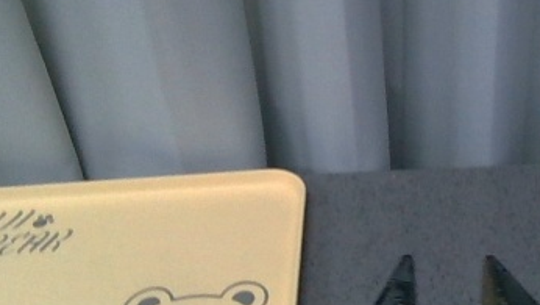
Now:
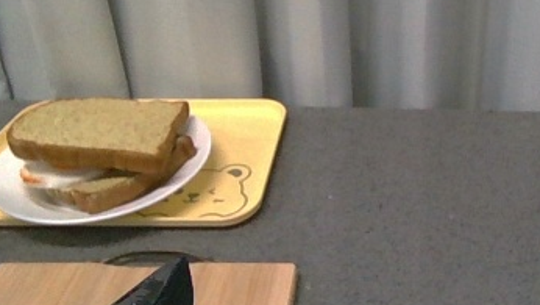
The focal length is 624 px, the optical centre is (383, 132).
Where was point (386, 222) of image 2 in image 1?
out of view
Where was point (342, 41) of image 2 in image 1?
[375, 81]
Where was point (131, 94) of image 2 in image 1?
[84, 171]
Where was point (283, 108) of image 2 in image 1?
[301, 183]
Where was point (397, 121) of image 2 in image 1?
[459, 188]
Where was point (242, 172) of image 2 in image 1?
[255, 297]
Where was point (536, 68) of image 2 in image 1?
out of view
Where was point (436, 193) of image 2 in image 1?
out of view
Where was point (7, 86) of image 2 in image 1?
out of view
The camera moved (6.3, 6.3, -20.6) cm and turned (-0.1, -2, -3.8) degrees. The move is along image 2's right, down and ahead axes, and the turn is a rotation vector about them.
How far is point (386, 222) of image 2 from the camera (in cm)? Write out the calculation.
Match in image 1: out of view, so can't triangulate
Depth by eye ≈ 55.9 cm
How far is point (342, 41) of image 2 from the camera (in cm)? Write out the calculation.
Match in image 1: (375, 81)
Lens distortion: small
Corrected for the turn = (375, 81) rotated by (0.1, 2, 3.8) degrees = (400, 80)
Disparity in x = 400 - 342 = 58 px
Pixels from centre = 400 - 383 = 17 px
Depth = (focal length · move right - pixels from centre · move ahead) / disparity = (624 · 6.3 - 17 · (-20.6)) / 58 = (3931.2 - (-350.2)) / 58 = 4281.4 / 58 = 73.8 cm
